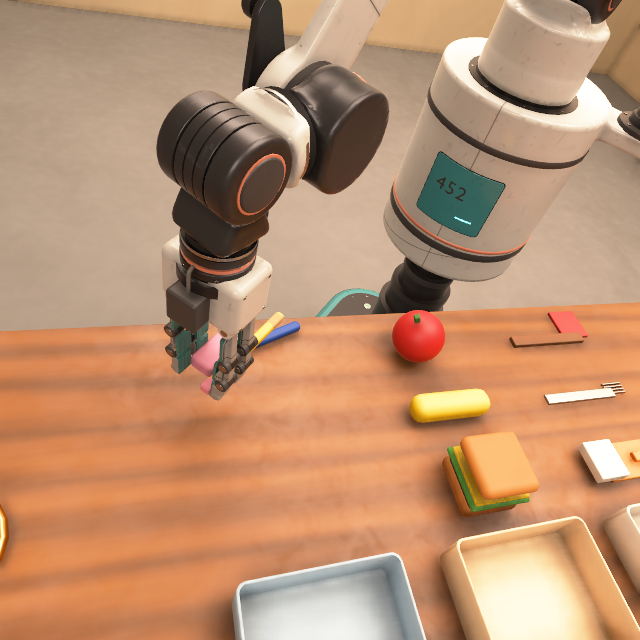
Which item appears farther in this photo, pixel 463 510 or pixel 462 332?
pixel 462 332

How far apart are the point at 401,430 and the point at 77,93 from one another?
236.4cm

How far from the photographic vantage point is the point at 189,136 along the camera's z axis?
339mm

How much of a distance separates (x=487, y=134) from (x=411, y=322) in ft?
1.121

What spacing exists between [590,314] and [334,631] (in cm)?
65.5

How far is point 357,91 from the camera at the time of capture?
0.382 metres

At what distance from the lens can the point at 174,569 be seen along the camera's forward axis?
1.631 ft

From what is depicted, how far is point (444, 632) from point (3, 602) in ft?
1.339

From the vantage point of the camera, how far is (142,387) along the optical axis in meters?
0.612

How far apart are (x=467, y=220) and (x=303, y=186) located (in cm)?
143.2

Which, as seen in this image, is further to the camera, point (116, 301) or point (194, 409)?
point (116, 301)

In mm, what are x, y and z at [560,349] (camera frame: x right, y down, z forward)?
(371, 46, 801)

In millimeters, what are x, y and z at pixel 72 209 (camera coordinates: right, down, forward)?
(-890, -397, 1865)

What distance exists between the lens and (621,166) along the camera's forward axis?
3007 mm

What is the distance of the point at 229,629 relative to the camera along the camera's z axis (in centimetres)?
47.5

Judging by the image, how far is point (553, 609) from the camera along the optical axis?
545 millimetres

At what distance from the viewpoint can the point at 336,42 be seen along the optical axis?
41.0 centimetres

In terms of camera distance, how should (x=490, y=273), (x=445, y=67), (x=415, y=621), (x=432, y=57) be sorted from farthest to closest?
(x=432, y=57)
(x=490, y=273)
(x=445, y=67)
(x=415, y=621)

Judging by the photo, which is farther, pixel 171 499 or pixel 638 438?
pixel 638 438

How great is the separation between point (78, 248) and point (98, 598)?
1509 millimetres

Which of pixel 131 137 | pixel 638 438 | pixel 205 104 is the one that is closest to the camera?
pixel 205 104

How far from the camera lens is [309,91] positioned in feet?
1.251

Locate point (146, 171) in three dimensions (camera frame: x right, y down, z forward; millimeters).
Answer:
(-698, -597, 2086)
